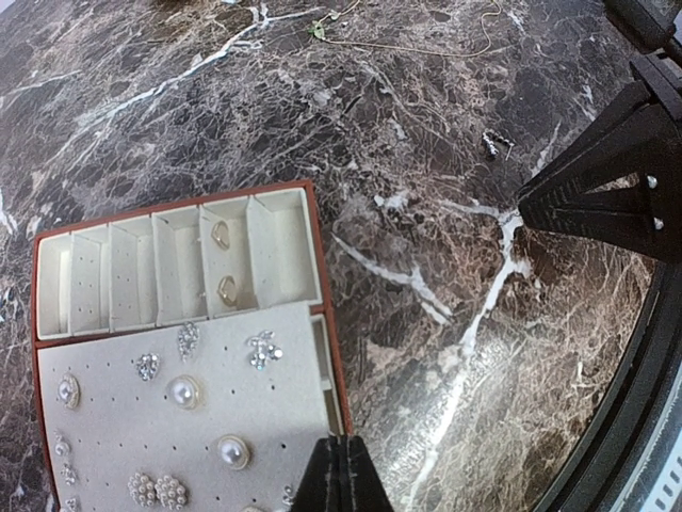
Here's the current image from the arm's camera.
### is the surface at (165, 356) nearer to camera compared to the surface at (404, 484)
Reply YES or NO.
YES

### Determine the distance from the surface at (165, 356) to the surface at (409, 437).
0.115 metres

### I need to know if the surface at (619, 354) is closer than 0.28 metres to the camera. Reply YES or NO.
YES

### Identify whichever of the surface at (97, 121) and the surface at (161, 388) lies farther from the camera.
the surface at (97, 121)

